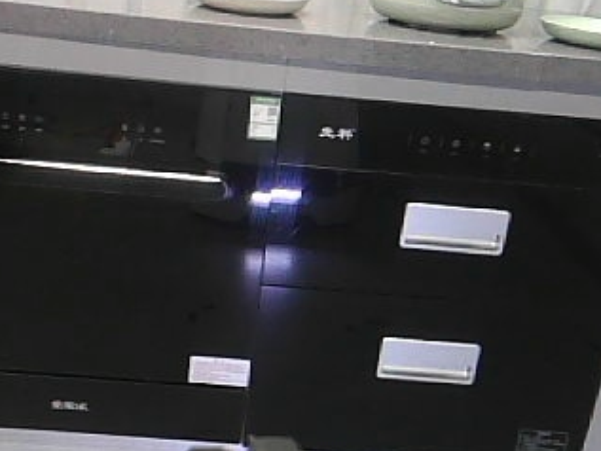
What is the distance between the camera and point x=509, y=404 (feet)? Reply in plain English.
The depth is 5.3ft.

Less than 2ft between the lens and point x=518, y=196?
Nope

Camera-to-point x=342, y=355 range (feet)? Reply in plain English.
5.1ft.

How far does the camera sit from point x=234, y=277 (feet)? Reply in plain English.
4.9ft from the camera.

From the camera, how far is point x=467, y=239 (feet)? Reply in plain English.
Point x=467, y=239 sits about 4.9ft away.

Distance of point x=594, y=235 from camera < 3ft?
Nope

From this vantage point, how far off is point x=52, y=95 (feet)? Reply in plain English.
Its depth is about 4.4ft.

